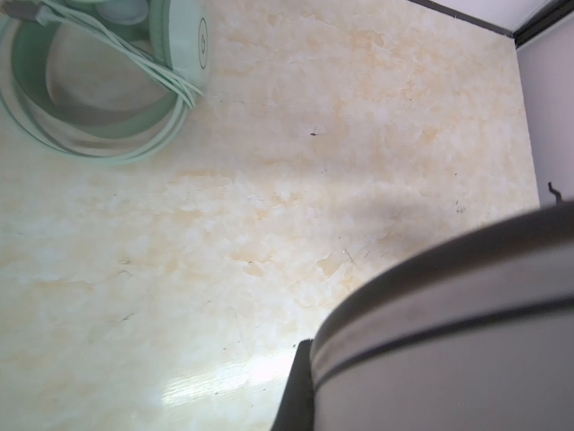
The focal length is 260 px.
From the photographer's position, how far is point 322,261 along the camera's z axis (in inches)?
15.41

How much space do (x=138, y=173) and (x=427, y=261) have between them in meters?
0.36

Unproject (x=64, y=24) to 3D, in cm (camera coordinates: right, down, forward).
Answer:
(-26.2, -21.2, 33.9)

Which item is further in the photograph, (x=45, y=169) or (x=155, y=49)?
(x=45, y=169)

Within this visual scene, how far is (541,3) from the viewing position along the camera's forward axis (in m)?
0.54

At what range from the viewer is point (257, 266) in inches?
14.45

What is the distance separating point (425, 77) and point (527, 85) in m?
0.39

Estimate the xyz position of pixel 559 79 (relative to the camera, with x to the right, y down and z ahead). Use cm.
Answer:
(66.4, -30.9, 54.5)

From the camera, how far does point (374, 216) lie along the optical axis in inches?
16.60

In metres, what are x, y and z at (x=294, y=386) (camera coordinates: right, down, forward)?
(0.003, 0.047, 0.078)

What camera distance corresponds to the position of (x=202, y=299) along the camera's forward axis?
0.35m

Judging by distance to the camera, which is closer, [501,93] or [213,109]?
[213,109]

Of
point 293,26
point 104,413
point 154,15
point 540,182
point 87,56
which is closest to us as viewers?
point 154,15

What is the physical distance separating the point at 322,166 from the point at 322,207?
62 mm

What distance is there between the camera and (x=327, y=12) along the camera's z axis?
1.443 feet

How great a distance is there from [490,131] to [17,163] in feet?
2.54

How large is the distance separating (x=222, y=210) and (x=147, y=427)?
0.24 m

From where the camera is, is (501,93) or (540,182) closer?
(501,93)

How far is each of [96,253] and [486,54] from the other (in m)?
0.81

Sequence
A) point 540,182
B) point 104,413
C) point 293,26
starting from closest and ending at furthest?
1. point 104,413
2. point 293,26
3. point 540,182

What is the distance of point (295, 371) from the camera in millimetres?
85

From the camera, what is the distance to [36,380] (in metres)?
0.30

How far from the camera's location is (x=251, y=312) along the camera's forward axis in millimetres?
359
